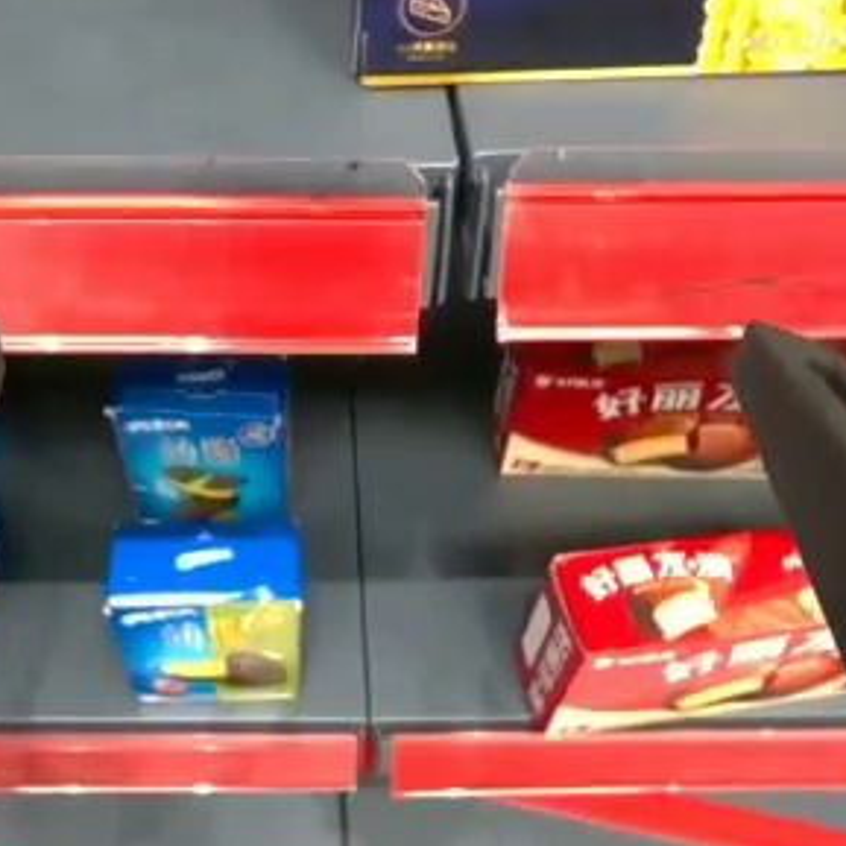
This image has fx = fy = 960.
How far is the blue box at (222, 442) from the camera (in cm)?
56.3
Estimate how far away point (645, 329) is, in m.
0.25
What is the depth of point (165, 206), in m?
0.23
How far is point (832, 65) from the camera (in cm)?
25.2
